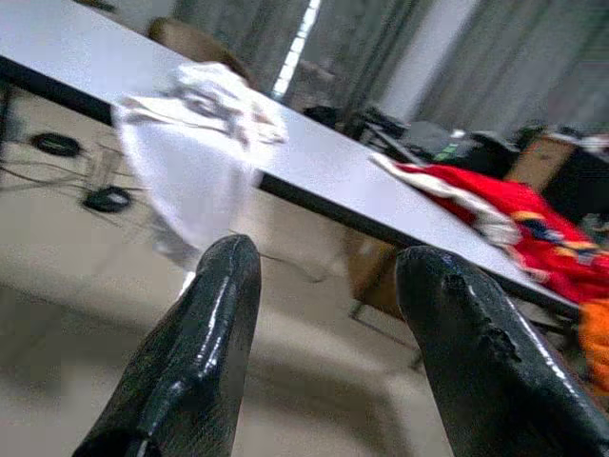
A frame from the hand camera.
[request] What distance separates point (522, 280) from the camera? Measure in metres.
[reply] Looking through the camera, point (522, 280) is about 0.654 metres away.
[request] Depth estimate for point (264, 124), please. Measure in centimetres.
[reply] Measured from the camera, point (264, 124) is 61.9 centimetres away.
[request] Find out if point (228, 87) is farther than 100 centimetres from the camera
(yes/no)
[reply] no
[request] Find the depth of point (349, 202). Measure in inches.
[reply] Point (349, 202) is at a depth of 21.8 inches.
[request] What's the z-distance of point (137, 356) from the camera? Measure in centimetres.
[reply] Measured from the camera, point (137, 356) is 6.1 centimetres away.
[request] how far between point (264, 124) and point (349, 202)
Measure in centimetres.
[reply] Measured point to point, point (264, 124) and point (349, 202) are 19.4 centimetres apart.
